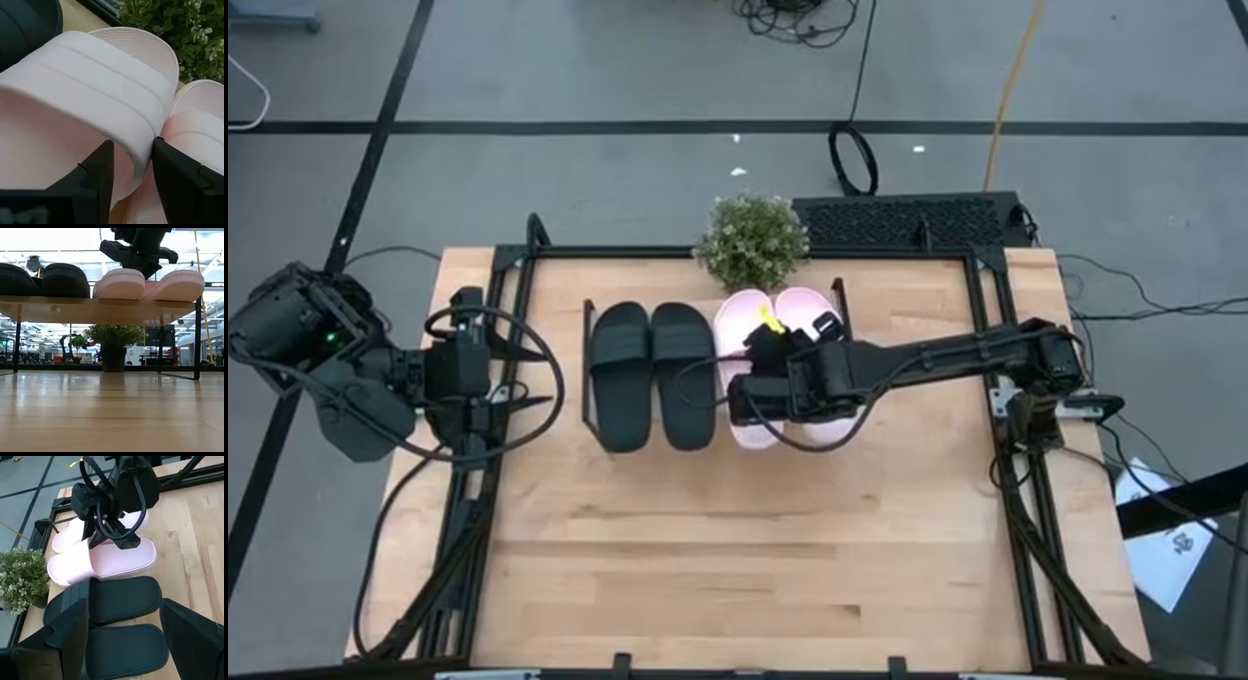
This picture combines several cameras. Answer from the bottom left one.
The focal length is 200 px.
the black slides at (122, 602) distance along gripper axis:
9.3 in
